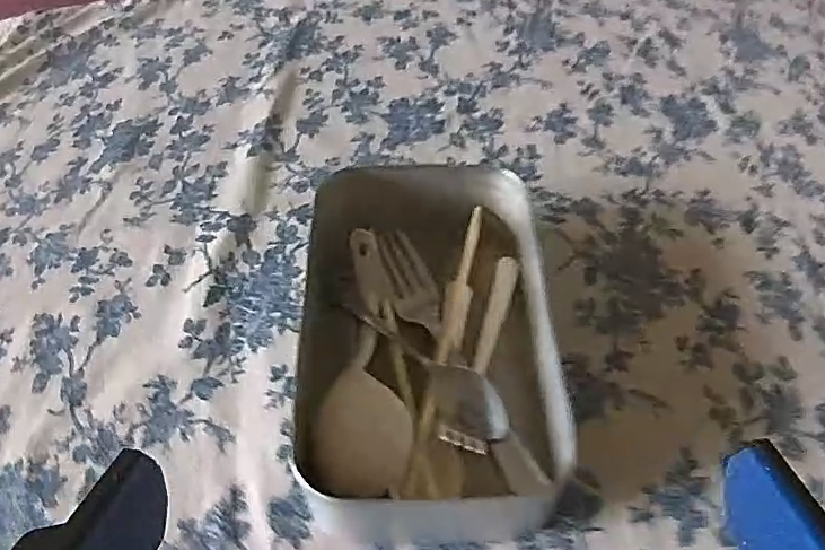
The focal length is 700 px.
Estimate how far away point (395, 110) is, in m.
0.545
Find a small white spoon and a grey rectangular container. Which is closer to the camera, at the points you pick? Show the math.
Small white spoon: pixel (363, 428), depth ≈ 31.6 cm
Grey rectangular container: pixel (426, 204), depth ≈ 42.9 cm
Depths: 31.6 < 42.9
Closer: small white spoon
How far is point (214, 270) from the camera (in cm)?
41.8
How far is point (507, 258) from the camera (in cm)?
42.5
